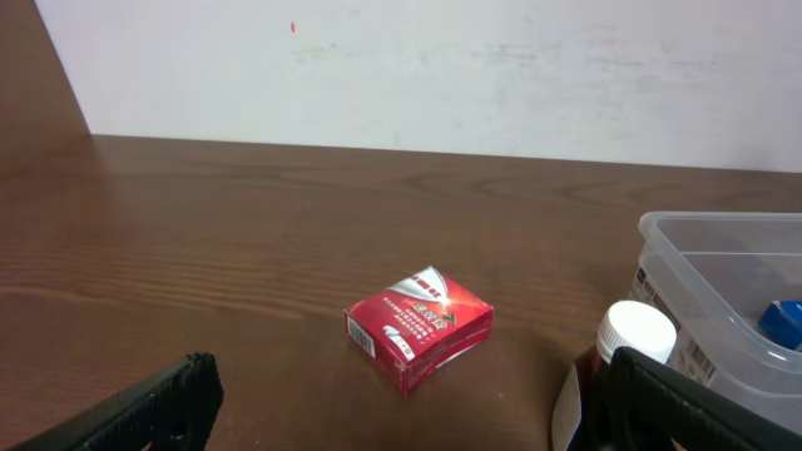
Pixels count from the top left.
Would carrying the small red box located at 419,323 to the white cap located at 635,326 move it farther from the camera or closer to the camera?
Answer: closer
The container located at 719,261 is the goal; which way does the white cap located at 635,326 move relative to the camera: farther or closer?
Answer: farther
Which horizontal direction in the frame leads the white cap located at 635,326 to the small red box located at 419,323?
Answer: left
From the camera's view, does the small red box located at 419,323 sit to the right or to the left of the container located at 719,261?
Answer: left
